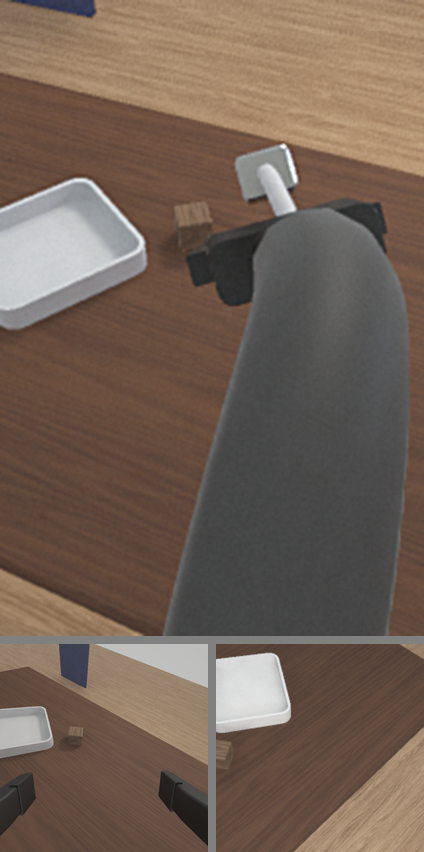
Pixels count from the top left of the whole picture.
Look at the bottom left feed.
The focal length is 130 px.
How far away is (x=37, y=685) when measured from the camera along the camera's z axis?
572 millimetres

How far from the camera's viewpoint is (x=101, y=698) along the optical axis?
2206 mm

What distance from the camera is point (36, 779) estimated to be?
11.84 inches

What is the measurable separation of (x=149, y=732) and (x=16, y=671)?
161.8 cm

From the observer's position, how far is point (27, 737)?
1.216 feet

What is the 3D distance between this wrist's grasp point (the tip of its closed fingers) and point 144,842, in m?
0.244

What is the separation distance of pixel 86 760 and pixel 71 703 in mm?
291

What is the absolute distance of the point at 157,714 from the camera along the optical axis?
217.3 centimetres

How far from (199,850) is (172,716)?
230.7 cm

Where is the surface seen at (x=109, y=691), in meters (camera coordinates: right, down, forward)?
(0.096, -1.065, 2.410)

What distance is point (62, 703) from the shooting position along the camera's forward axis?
1.688 ft

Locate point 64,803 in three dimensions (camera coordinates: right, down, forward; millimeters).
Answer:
(-87, 122, 278)

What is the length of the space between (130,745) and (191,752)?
165.4 centimetres

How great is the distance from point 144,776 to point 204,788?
0.579 feet

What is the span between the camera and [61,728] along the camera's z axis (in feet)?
1.390

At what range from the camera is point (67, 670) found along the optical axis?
7.610 ft

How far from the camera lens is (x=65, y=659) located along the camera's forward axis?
222.4 cm

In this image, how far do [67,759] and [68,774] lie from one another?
0.149 feet

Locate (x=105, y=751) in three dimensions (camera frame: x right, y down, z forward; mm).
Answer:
(5, 10, 395)
